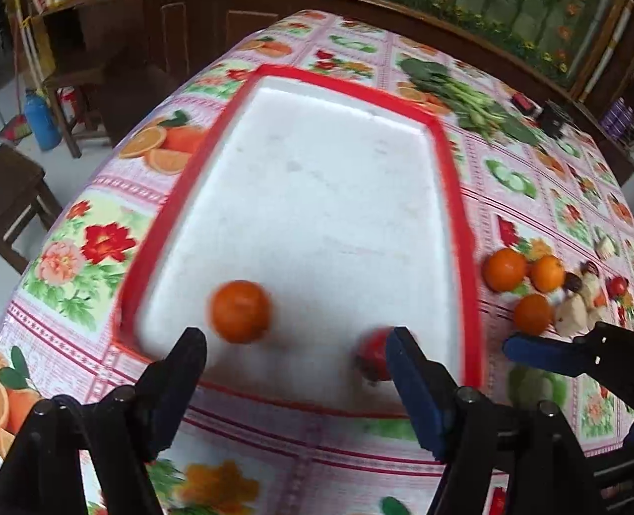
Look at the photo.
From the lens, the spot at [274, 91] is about twenty-nine centimetres away.
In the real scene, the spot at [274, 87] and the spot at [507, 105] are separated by forty-seven centimetres, point to point.
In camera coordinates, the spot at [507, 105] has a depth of forty-six centimetres.
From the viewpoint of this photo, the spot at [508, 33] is eighty-six centimetres away.
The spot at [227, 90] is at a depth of twenty-eight centimetres.
